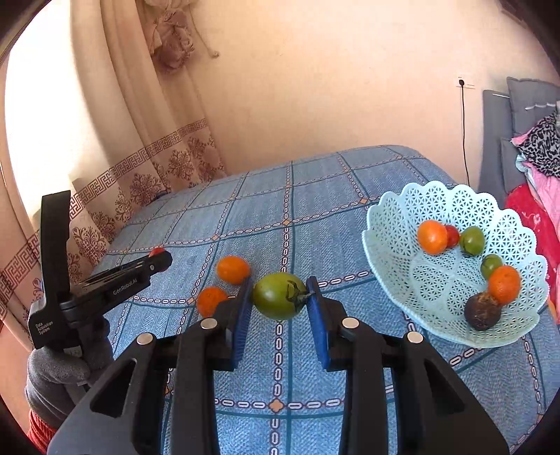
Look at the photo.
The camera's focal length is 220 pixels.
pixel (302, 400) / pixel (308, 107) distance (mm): 1130
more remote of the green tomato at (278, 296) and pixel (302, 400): pixel (302, 400)
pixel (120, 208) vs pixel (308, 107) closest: pixel (120, 208)
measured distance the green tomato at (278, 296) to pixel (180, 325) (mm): 191
